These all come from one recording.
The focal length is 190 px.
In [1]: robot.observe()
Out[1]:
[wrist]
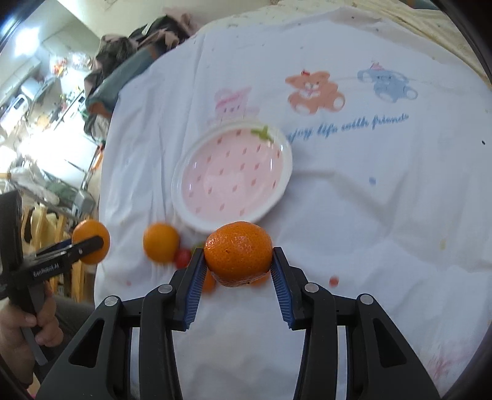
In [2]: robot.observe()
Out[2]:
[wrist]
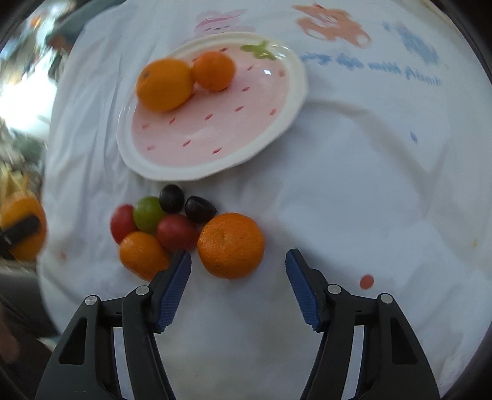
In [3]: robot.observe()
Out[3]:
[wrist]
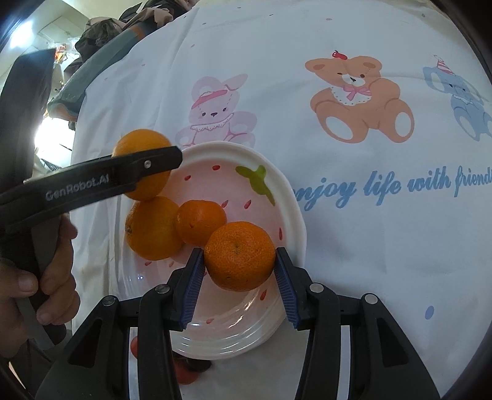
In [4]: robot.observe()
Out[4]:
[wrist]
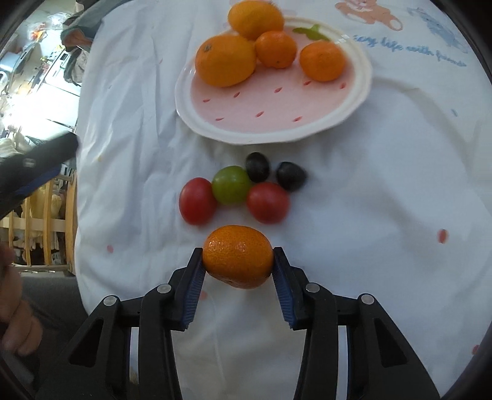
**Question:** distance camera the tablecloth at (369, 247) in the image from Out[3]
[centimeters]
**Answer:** Its depth is about 10.5 centimeters.

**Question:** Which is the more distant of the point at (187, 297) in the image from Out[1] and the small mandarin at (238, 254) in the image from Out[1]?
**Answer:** It would be the small mandarin at (238, 254) in the image from Out[1].

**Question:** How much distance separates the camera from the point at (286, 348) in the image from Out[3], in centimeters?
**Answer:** Approximately 10.7 centimeters.

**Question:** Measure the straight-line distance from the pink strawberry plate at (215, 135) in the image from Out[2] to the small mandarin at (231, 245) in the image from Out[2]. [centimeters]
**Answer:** About 9.8 centimeters apart.

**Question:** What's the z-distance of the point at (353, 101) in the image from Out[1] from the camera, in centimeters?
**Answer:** I'd estimate 24.1 centimeters.

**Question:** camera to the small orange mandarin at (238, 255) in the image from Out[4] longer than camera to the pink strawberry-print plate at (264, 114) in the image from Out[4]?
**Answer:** No

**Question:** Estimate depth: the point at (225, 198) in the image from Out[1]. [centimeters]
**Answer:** Estimated at 28.8 centimeters.

